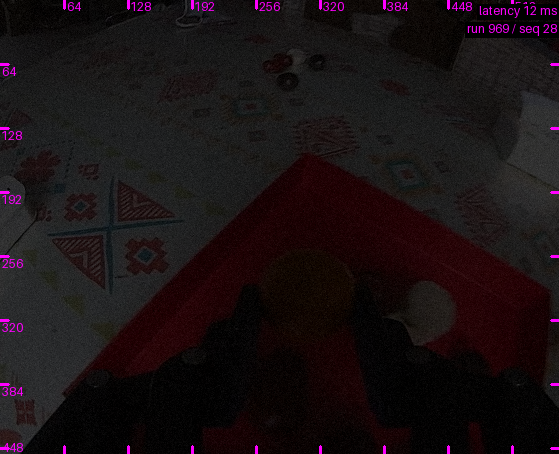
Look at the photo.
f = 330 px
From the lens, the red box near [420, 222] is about 220 millimeters away.
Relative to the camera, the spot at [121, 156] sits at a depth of 265 millimeters.
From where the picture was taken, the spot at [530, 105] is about 311 millimeters away.
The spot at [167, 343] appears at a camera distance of 171 millimeters.
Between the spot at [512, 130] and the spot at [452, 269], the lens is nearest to the spot at [452, 269].
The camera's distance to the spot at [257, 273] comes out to 209 millimeters.
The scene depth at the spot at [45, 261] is 191 millimeters.
